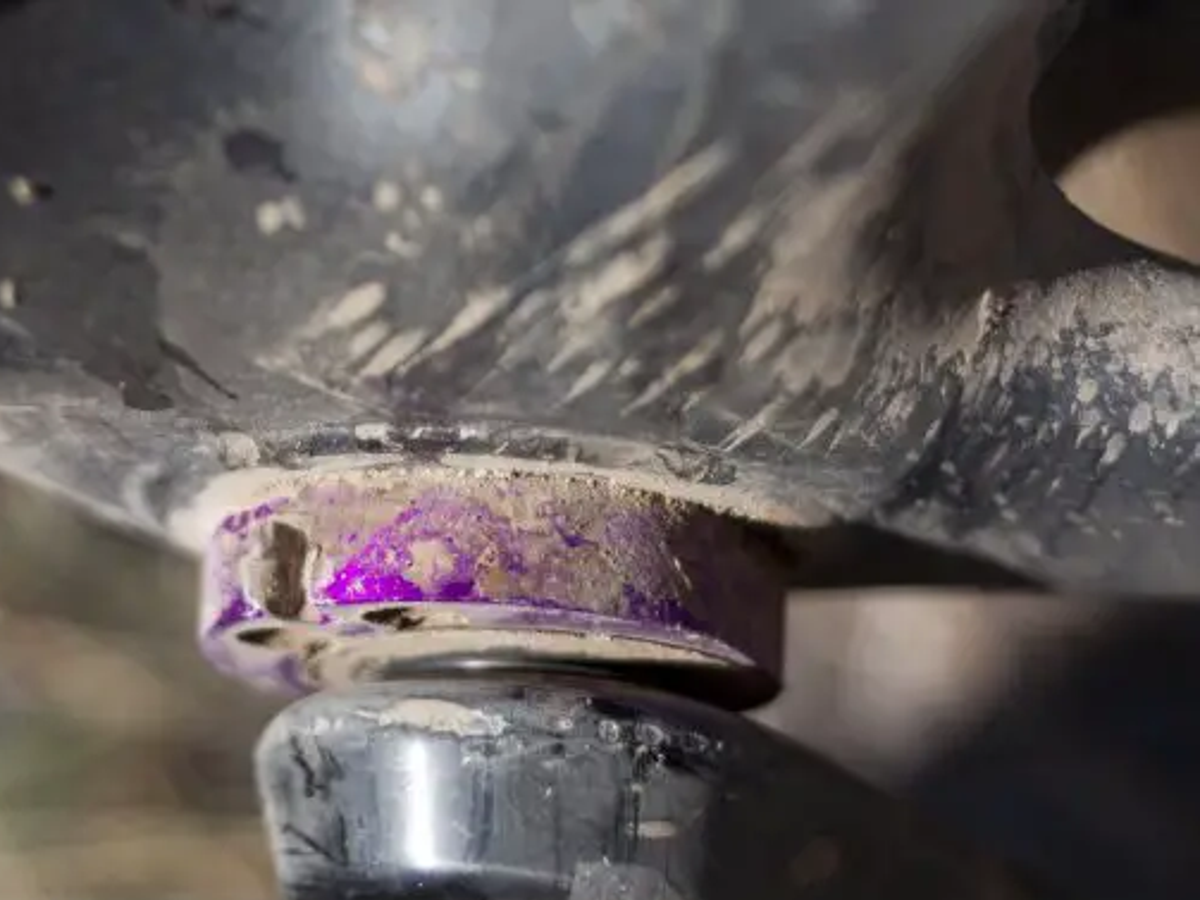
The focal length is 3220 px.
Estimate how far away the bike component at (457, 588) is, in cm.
21.6
